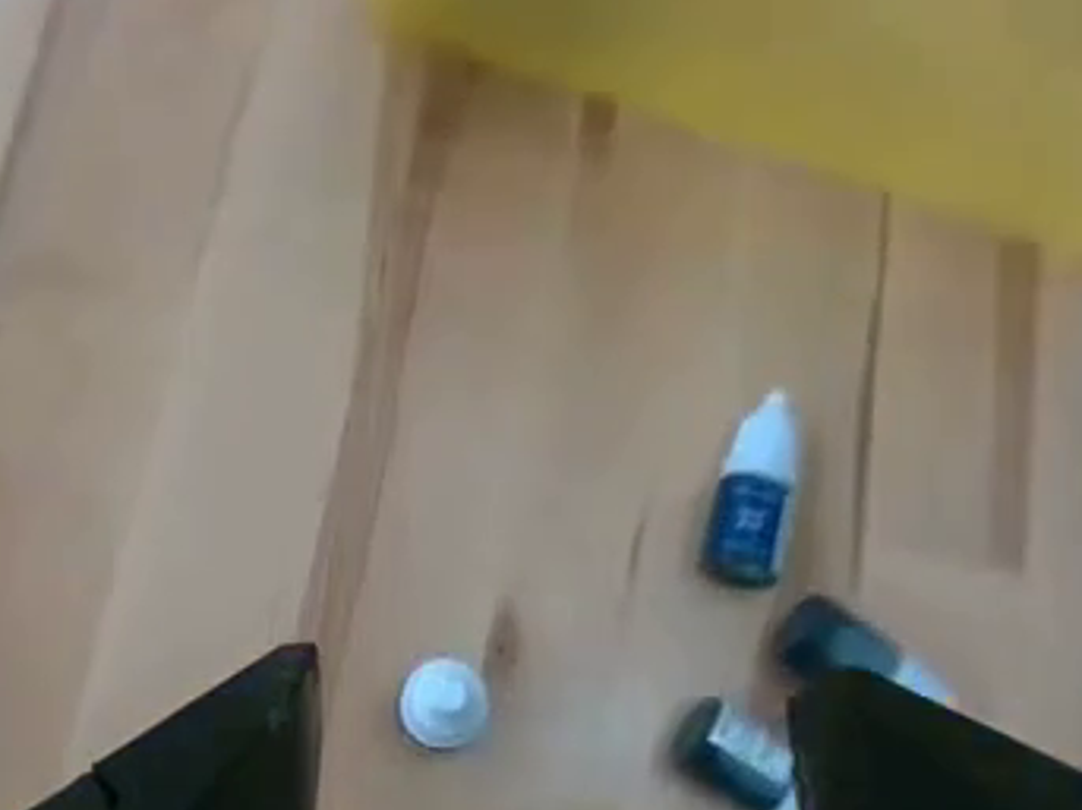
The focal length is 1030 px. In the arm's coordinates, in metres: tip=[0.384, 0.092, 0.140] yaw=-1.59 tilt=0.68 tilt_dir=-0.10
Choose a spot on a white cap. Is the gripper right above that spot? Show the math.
White cap: at (443, 701)
Spot straight below the gripper: (484, 785)
Error right in the picture ≈ -0.010 m
Error up in the picture ≈ 0.013 m
Picture right, in the arm's axes = (cos(yaw), sin(yaw)) = (cos(-1.59), sin(-1.59)) = (-0.019, -1.000)
Picture up, in the arm's axes = (-sin(yaw), cos(yaw)) = (1.000, -0.019)
Move = error right × picture right + error up × picture up = -0.010 × (-0.019, -1.000) + 0.013 × (1.000, -0.019) = (0.013, 0.010) m
New position = tip + move = (0.384, 0.092) + (0.013, 0.010) = (0.397, 0.102) m
Distance to move = √(0.013² + 0.010²) = 0.016 m
Lined up (within 0.02 m)? 0.016 < 0.02, so yes
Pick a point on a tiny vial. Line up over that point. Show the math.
Tiny vial: at (730, 754)
Spot straight below the gripper: (484, 785)
Error right in the picture ≈ 0.052 m
Error up in the picture ≈ 0.005 m
Picture right, in the arm's axes = (cos(yaw), sin(yaw)) = (cos(-1.59), sin(-1.59)) = (-0.019, -1.000)
Picture up, in the arm's axes = (-sin(yaw), cos(yaw)) = (1.000, -0.019)
Move = error right × picture right + error up × picture up = 0.052 × (-0.019, -1.000) + 0.005 × (1.000, -0.019) = (0.004, -0.052) m
New position = tip + move = (0.384, 0.092) + (0.004, -0.052) = (0.388, 0.040) m
Distance to move = √(0.004² + (-0.052)²) = 0.052 m
Lined up to begin with (within 0.02 m)? 0.052 ≥ 0.02, so no
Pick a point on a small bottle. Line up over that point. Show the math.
Small bottle: at (758, 477)
Spot straight below the gripper: (484, 785)
Error right in the picture ≈ 0.063 m
Error up in the picture ≈ 0.068 m
Picture right, in the arm's axes = (cos(yaw), sin(yaw)) = (cos(-1.59), sin(-1.59)) = (-0.019, -1.000)
Picture up, in the arm's axes = (-sin(yaw), cos(yaw)) = (1.000, -0.019)
Move = error right × picture right + error up × picture up = 0.063 × (-0.019, -1.000) + 0.068 × (1.000, -0.019) = (0.067, -0.064) m
New position = tip + move = (0.384, 0.092) + (0.067, -0.064) = (0.451, 0.028) m
Distance to move = √(0.067² + (-0.064)²) = 0.093 m
Lined up to begin with (within 0.02 m)? 0.093 ≥ 0.02, so no
